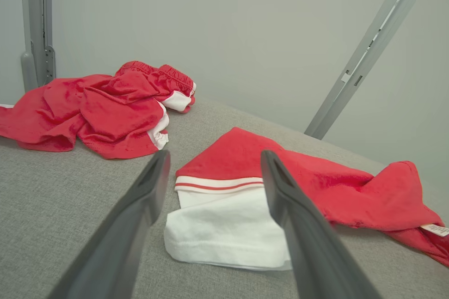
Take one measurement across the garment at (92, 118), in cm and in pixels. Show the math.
Real span ≈ 26.4 cm
Opposite edges: (10, 138), (193, 95)
Span in pixels = √((193 - 10)² + (138 - 95)²) = 188 px
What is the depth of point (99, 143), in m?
0.26
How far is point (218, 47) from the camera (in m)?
0.72
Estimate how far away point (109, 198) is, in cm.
21.8
